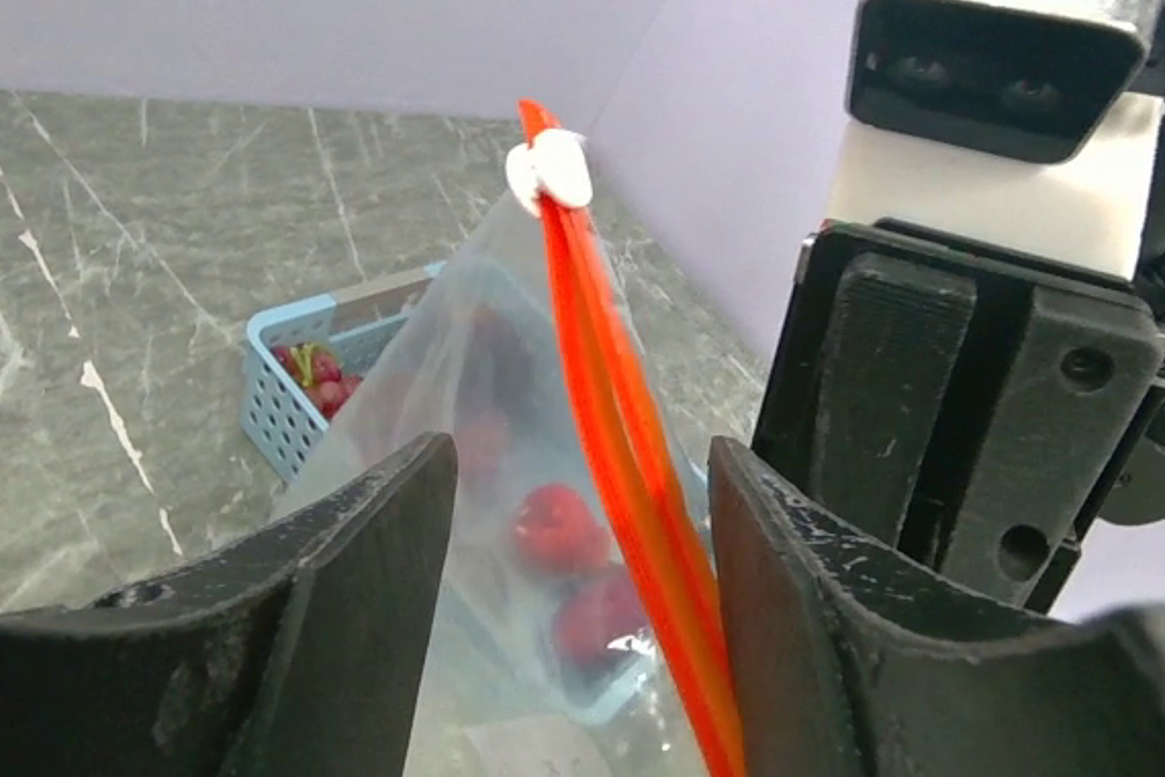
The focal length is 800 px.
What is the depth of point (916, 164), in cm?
15.1
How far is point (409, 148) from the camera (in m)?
0.815
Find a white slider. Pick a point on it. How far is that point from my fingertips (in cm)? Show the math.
Where the fingertips would meet: pixel (617, 460), depth: about 14.9 cm
White slider: pixel (552, 168), depth: about 14.6 cm
Ahead = object depth - fingertip depth = 14.6 - 14.9 = -0.3 cm
Right of the fingertips: about -1.2 cm
Down from the fingertips: about -5.4 cm
Total distance = sqrt(ahead^2 + right^2 + down^2) = sqrt((-0.3)^2 + (-1.2)^2 + (-5.4)^2) = 5.5 cm
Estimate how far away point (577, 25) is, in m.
0.895
